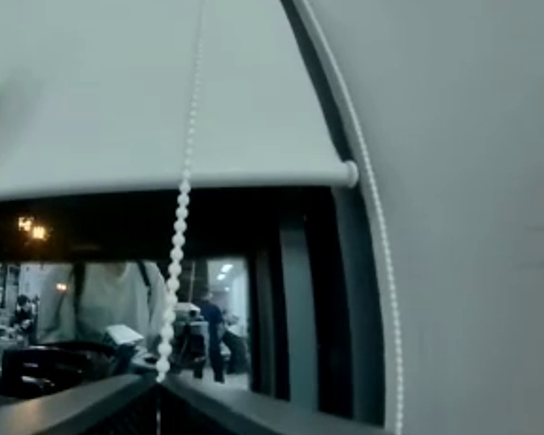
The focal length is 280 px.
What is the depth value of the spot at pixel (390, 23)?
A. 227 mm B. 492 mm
A
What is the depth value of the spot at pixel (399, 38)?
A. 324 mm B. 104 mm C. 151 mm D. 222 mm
D
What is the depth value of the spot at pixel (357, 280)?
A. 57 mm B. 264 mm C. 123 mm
B
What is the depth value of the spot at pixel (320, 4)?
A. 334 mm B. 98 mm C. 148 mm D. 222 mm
A
